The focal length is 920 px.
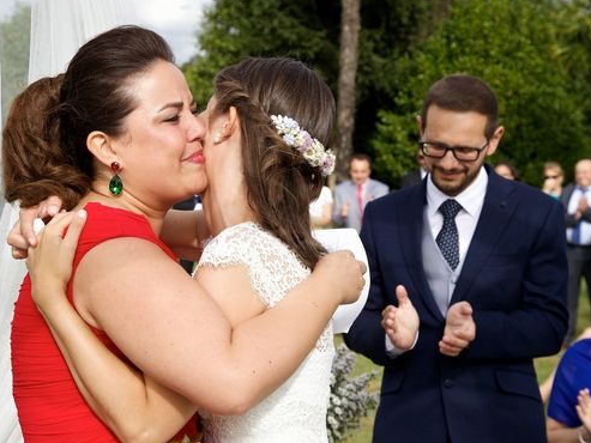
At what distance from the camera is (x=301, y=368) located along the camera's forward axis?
88.1 inches

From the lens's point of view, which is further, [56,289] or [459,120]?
[459,120]

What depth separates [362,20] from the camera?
3185 cm

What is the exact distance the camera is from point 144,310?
1844 mm

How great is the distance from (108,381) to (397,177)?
28.1 m

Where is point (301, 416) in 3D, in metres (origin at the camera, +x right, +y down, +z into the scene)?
(0.01, 0.48, 2.25)

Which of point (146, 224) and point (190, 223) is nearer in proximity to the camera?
point (146, 224)

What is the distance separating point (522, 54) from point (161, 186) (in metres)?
27.0

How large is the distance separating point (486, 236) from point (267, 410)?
4.62 ft

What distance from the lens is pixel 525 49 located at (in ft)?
91.5

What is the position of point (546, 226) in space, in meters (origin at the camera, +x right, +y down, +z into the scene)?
(0.90, 0.02, 3.33)

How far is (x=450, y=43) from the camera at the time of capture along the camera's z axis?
1126 inches

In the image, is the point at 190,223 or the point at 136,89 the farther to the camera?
the point at 190,223

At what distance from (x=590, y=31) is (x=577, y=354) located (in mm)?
24003

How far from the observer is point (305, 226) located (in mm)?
2314

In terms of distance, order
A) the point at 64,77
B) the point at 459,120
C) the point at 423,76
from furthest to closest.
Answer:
the point at 423,76 → the point at 459,120 → the point at 64,77

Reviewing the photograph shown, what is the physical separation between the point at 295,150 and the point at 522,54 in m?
26.8

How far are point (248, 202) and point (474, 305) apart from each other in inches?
52.8

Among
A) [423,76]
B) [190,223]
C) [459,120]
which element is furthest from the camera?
[423,76]

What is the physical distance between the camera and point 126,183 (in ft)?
7.07

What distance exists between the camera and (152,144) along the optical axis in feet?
6.91

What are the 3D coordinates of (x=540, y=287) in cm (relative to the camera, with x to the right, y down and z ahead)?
(88, 24, 332)

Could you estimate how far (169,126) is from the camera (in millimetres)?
2124
